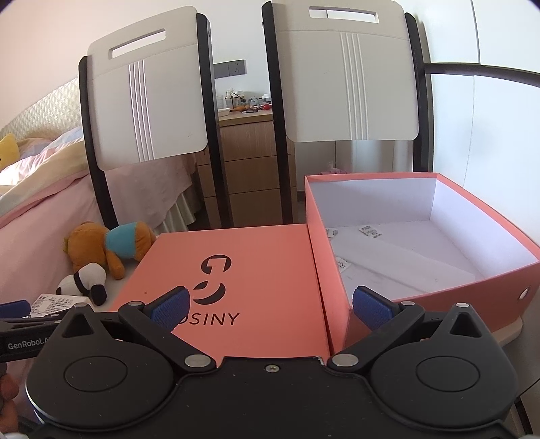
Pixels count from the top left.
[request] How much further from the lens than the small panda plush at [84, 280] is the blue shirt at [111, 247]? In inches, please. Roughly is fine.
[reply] The blue shirt at [111, 247] is farther by 3 inches.
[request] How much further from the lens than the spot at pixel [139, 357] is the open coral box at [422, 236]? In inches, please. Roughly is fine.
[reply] The open coral box at [422, 236] is farther by 15 inches.
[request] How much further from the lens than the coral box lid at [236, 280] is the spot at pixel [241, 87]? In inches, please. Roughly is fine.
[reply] The spot at pixel [241, 87] is farther by 32 inches.
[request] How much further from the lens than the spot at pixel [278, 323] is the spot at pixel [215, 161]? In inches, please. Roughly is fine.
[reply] The spot at pixel [215, 161] is farther by 8 inches.
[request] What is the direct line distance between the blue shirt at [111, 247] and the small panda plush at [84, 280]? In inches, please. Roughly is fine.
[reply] About 4 inches apart.
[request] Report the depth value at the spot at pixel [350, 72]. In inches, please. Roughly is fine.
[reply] It's 16 inches away.
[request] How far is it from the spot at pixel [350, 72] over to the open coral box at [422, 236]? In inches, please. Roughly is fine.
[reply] About 14 inches, straight-line.
